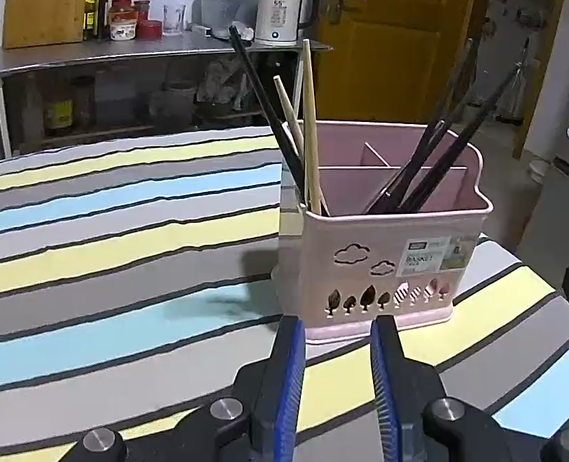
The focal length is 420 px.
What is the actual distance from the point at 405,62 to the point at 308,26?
0.617 m

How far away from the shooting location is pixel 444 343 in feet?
1.030

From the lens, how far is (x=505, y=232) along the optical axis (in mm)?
1852

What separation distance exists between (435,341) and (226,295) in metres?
0.175

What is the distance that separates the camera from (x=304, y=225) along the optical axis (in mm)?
269

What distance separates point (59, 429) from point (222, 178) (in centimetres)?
36.1

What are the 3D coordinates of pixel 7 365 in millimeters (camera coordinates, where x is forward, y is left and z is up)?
(255, 212, -101)

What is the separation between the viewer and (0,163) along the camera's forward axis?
0.516 metres

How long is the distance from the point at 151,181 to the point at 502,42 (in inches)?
152.64

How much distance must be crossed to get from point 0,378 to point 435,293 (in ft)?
1.143

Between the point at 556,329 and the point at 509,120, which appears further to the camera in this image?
the point at 509,120

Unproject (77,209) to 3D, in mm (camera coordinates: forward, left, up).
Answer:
(433, 234, 22)

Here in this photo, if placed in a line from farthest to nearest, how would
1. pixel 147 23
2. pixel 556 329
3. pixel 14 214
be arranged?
pixel 147 23
pixel 14 214
pixel 556 329

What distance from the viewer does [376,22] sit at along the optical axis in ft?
5.042

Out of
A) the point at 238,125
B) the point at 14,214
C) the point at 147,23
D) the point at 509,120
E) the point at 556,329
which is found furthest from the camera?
the point at 509,120

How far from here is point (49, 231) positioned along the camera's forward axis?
1.295 feet

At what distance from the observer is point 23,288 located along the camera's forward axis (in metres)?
0.323

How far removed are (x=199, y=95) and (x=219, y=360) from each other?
4.824 feet

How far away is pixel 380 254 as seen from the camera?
11.12 inches

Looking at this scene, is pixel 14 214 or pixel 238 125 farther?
pixel 238 125

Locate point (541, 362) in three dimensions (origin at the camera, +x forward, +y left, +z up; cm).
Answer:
(29.3, -21.2, -11.4)

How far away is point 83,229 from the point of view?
0.405 meters
